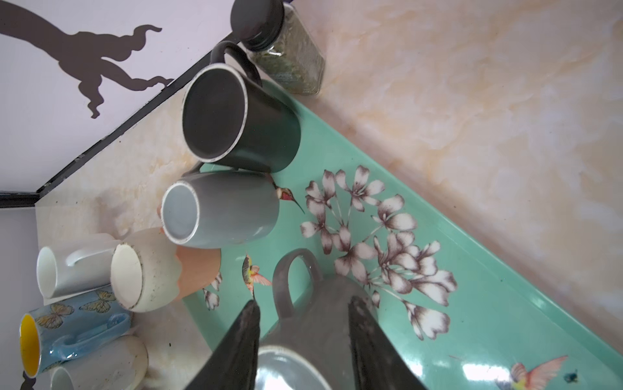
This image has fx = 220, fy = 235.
### If this image loads line by line from the bottom up, which of the black mug at pixel (241,127) or the large grey mug at pixel (219,207) appears on screen first?
a: the large grey mug
b: the black mug
a

### If this photo were turned upside down, which would then appear lower in it: the large grey mug at pixel (219,207) or the black mug at pixel (241,127)?
a: the black mug
b: the large grey mug
a

### If you read the photo like a line of English text, does the tray at pixel (487,322) come after or before the middle?
a: before
b: after
b

